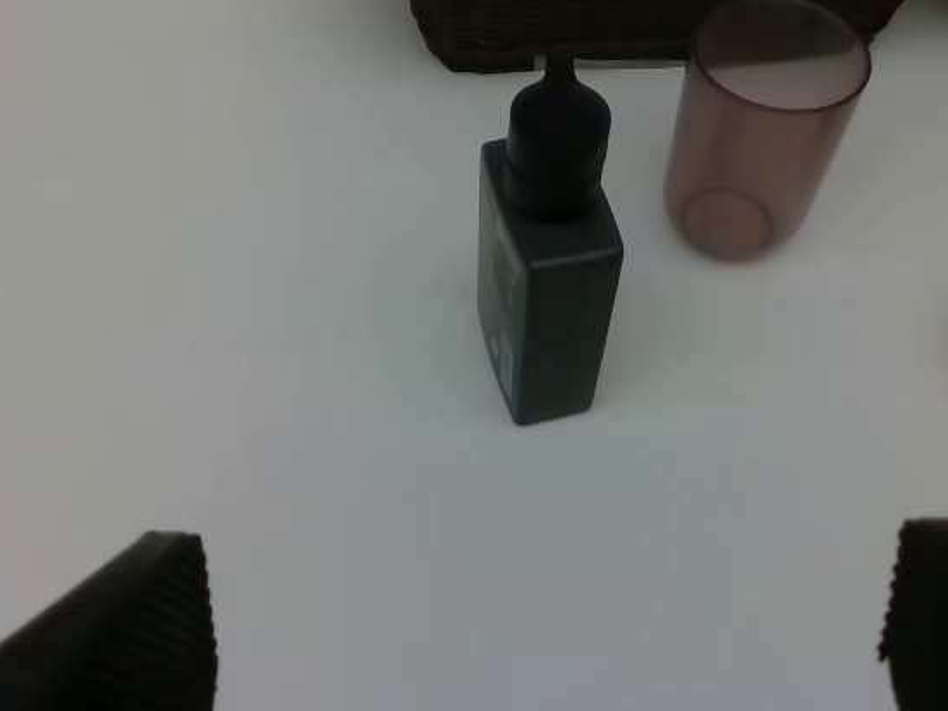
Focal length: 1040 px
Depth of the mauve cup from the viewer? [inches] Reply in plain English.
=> Approximately 16.3 inches.
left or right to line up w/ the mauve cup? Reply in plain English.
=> right
